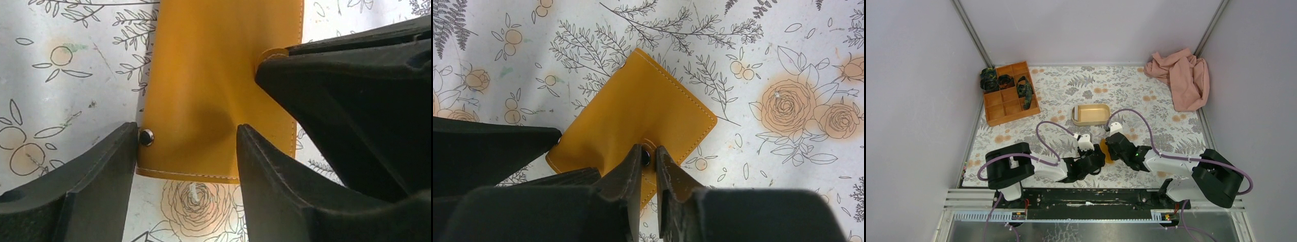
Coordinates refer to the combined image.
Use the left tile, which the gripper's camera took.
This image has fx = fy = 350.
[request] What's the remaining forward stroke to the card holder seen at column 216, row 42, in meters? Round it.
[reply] 0.04 m.
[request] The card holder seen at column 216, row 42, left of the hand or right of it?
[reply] Right.
